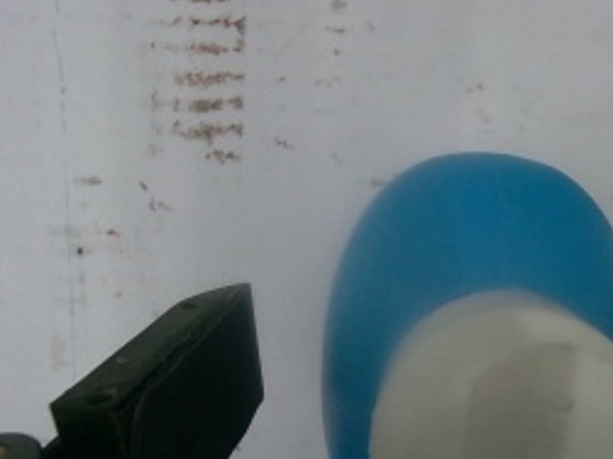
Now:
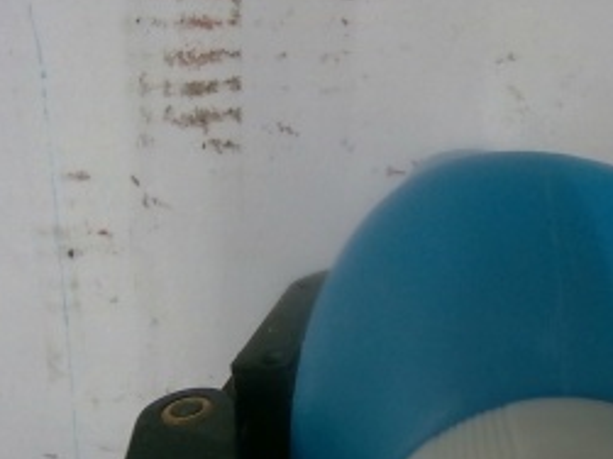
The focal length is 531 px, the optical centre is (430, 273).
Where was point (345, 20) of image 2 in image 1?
[337, 51]
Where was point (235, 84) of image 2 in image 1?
[238, 103]
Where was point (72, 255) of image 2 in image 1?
[80, 252]
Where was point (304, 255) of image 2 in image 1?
[295, 255]
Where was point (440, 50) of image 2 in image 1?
[419, 78]
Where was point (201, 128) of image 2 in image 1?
[206, 140]
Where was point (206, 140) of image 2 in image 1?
[210, 151]
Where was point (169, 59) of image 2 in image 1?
[179, 80]
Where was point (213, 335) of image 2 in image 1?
hidden
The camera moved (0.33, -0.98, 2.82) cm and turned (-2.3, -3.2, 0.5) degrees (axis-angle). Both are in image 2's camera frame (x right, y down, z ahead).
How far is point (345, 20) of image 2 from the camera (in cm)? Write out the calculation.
In image 1: (337, 51)
Lens distortion: small
With the camera's turn undone = (337, 51) rotated by (2.3, 3.2, -0.5) degrees = (364, 28)
Disparity in x = 364 - 345 = 19 px
Pixels from centre = 364 - 430 = -66 px
Depth = (focal length × move right - pixels from centre × move ahead) / disparity = (531 × 0.33 - (-66) × 2.82) / 19 = (175.23 - (-186.12)) / 19 = 361.35 / 19 = 19.0 cm
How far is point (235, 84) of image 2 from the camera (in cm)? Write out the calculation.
In image 1: (238, 103)
Lens distortion: small
With the camera's turn undone = (238, 103) rotated by (2.3, 3.2, -0.5) degrees = (267, 84)
Disparity in x = 267 - 235 = 32 px
Pixels from centre = 267 - 430 = -163 px
Depth = (focal length × move right - pixels from centre × move ahead) / disparity = (531 × 0.33 - (-163) × 2.82) / 32 = (175.23 - (-459.66)) / 32 = 634.89 / 32 = 19.8 cm
